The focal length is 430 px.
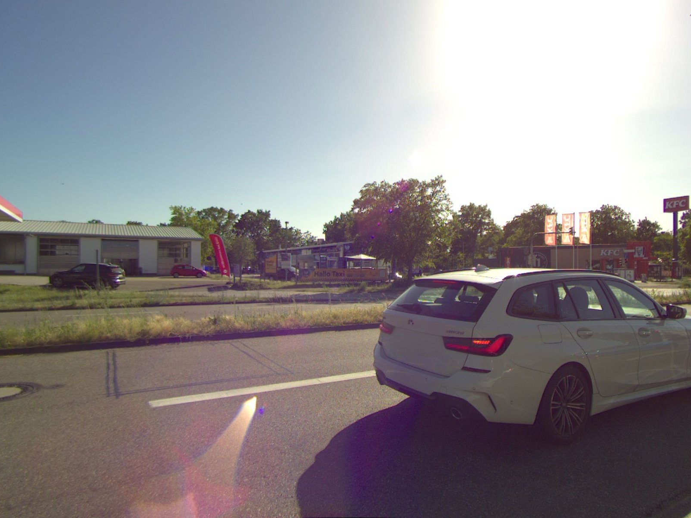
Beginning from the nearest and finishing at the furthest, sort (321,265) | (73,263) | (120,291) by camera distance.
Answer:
(120,291), (321,265), (73,263)

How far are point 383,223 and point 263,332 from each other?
22261mm

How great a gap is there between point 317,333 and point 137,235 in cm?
4953

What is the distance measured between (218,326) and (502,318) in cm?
641

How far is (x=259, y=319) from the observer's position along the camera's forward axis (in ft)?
30.3

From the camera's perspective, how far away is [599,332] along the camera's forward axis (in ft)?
12.7

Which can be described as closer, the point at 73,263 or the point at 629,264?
the point at 73,263

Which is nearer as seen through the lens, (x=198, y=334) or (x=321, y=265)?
(x=198, y=334)

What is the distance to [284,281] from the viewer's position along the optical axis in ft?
108

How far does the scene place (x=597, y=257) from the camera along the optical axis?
2865 inches

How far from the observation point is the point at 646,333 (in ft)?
14.1

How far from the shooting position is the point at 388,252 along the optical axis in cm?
3097

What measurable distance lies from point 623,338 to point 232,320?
22.7 feet

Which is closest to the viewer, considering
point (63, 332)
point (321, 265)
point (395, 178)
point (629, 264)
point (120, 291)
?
point (63, 332)

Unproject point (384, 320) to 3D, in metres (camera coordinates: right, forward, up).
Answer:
(0.39, 4.24, -0.59)

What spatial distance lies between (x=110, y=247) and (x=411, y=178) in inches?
1491

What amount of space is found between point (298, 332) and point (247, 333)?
1.07 metres

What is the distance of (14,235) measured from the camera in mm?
46110

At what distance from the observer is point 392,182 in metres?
34.4

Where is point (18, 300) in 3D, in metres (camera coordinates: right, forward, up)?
(-13.53, 17.79, -1.63)

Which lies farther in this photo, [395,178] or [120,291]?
[395,178]

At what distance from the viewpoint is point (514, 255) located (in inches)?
3024

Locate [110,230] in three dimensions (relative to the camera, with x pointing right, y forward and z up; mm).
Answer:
(-27917, 51129, 3284)
